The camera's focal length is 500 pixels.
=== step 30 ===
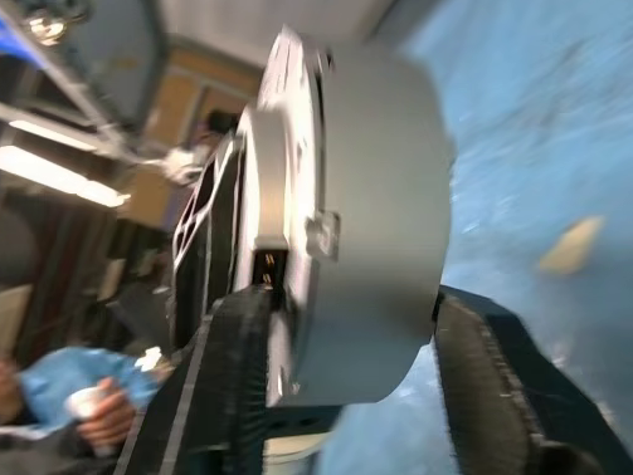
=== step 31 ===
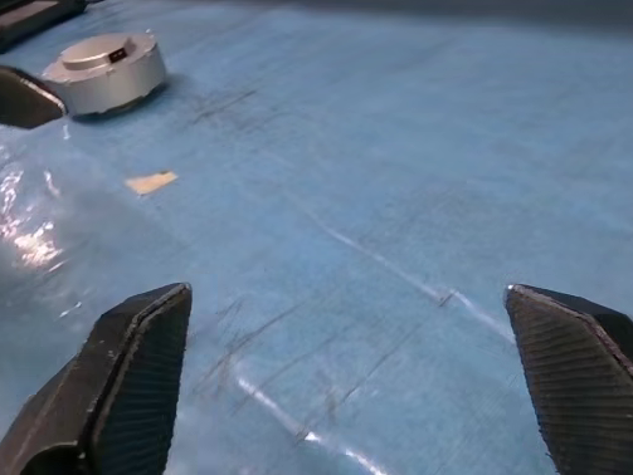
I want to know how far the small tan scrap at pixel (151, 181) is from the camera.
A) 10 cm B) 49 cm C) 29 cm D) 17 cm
C
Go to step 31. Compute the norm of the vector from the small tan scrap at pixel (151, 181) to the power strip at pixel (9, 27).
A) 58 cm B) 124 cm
A
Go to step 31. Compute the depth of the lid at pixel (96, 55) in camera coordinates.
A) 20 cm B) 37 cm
B
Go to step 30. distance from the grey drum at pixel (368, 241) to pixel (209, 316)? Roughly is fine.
3 cm
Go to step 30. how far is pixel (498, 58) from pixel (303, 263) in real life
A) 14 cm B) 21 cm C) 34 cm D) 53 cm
C
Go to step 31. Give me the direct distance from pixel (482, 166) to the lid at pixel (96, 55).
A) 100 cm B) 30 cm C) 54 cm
B
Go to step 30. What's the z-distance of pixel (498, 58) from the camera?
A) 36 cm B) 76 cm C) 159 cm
A
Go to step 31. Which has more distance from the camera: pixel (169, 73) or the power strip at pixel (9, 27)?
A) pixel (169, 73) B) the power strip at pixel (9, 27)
B
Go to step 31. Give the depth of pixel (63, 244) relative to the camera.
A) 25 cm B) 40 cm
A
